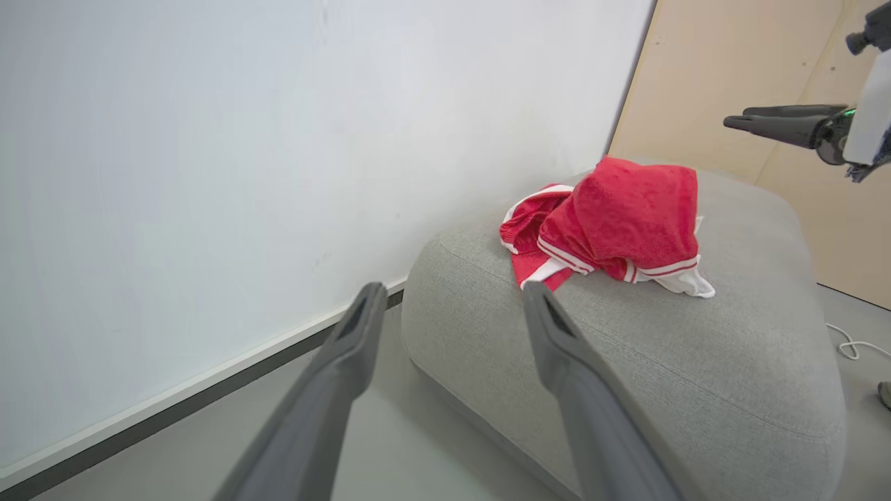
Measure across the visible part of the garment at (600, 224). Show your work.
Real size ≈ 22.1 cm
Edge pixels: (504, 219), (696, 229)
Apparent size = sqrt((696 - 504)^2 + (229 - 219)^2) = 192 px
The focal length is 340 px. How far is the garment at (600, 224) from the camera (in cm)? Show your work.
Depth = focal length * real size / apparent size = 340 * 22.1 / 192 = 39.1 cm
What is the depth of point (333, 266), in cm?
68.3
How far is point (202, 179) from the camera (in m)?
0.447
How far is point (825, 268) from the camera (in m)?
1.032
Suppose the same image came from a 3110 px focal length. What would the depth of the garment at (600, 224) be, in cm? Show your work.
Depth = focal length * real size / apparent size = 3110 * 22.1 / 192 = 358.0 cm
